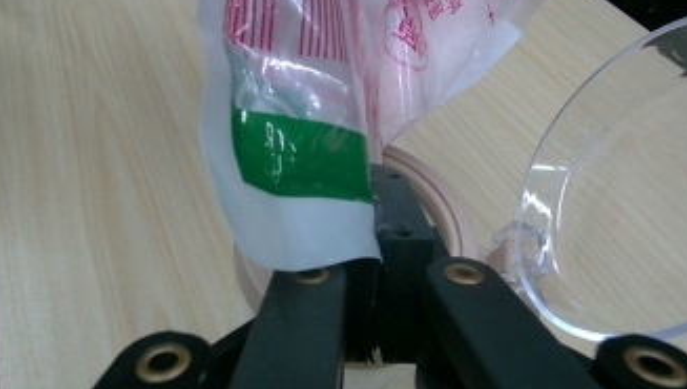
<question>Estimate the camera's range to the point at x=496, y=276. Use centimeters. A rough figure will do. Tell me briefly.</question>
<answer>In camera coordinates, the point at x=496, y=276 has a depth of 8cm.</answer>
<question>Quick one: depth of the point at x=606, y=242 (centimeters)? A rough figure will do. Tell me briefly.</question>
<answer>From where the picture was taken, the point at x=606, y=242 is about 29cm away.</answer>
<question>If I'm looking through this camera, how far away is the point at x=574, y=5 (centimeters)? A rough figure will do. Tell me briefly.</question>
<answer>In camera coordinates, the point at x=574, y=5 has a depth of 48cm.</answer>
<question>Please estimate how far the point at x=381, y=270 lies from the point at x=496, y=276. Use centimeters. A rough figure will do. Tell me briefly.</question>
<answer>The distance from the point at x=381, y=270 to the point at x=496, y=276 is 2cm.</answer>
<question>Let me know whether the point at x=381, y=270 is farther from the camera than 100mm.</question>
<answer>No</answer>
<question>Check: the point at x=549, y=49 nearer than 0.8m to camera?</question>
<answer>Yes</answer>
